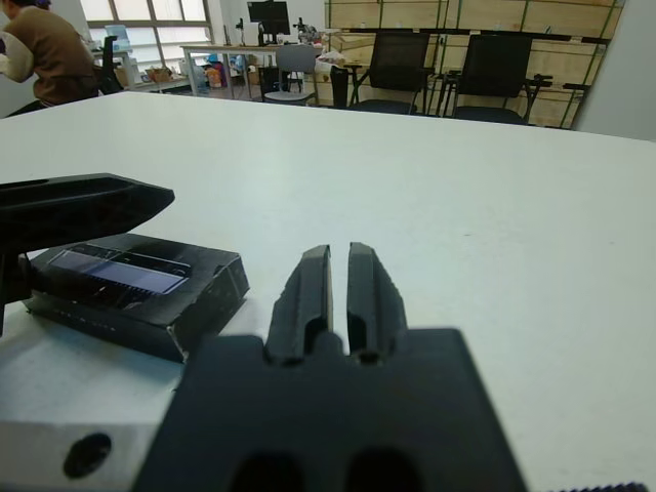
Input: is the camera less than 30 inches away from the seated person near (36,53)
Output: No.
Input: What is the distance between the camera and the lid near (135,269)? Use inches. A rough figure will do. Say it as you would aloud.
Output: Six inches.
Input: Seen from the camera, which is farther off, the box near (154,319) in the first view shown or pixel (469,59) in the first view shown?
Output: Pixel (469,59) in the first view shown.
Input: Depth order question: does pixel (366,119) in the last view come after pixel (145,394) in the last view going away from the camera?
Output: Yes.
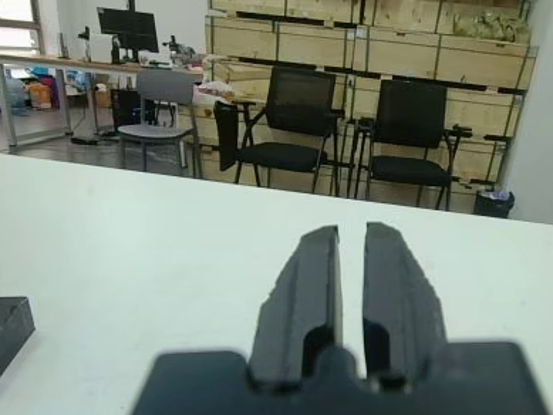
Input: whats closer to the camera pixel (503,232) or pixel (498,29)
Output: Pixel (503,232).
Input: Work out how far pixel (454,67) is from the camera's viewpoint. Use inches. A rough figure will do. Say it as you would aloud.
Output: One hundred three inches.
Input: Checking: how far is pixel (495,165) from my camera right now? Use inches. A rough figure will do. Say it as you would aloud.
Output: One hundred three inches.
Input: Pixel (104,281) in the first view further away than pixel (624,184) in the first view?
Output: No.
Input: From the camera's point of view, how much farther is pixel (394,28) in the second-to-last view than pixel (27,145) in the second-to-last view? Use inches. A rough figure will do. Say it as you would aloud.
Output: Seventy-nine inches.
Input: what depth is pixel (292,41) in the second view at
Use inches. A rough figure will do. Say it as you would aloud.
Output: One hundred sixteen inches.
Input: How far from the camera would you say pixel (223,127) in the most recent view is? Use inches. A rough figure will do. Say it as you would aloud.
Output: One hundred one inches.
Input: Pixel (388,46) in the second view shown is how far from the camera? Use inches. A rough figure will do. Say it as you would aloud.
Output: One hundred seven inches.
